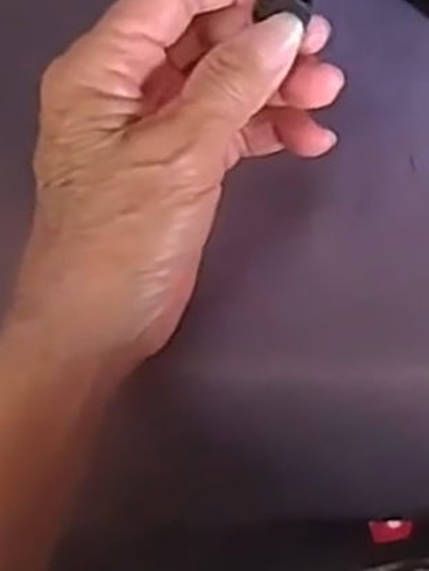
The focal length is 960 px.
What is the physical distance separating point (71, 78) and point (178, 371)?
0.11m

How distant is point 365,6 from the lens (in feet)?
1.16

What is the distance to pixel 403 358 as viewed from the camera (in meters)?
0.34

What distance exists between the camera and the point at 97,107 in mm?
277

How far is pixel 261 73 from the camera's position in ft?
0.95

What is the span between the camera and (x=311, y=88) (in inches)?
11.73

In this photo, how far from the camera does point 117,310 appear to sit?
0.27m

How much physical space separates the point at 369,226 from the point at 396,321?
3.5cm

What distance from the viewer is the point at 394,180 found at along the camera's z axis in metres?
0.34

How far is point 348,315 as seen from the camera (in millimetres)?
341

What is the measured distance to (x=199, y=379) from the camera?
33.8cm

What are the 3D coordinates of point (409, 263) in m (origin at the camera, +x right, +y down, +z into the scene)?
(0.069, -0.008, 0.341)

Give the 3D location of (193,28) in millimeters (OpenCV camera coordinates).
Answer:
(-7, -84, 309)

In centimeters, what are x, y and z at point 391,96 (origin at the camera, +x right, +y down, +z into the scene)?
(6.4, -6.9, 34.9)

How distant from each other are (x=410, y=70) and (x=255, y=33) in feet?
0.28
